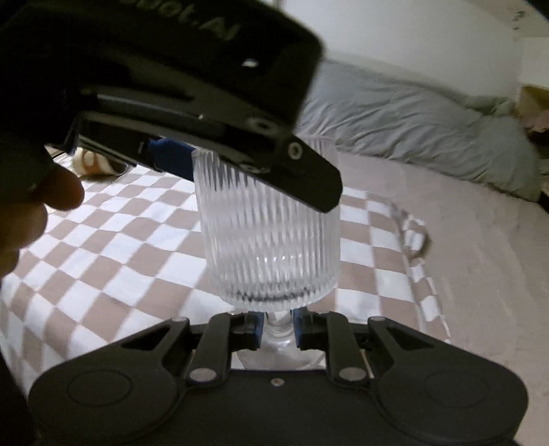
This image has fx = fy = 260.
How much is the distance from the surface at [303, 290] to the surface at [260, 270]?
Roughly 0.017 metres in a straight line.
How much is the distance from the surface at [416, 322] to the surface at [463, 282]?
Roughly 0.243 metres in a straight line.
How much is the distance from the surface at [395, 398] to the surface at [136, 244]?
Roughly 0.263 metres in a straight line.
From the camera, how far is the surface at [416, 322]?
0.191 metres.
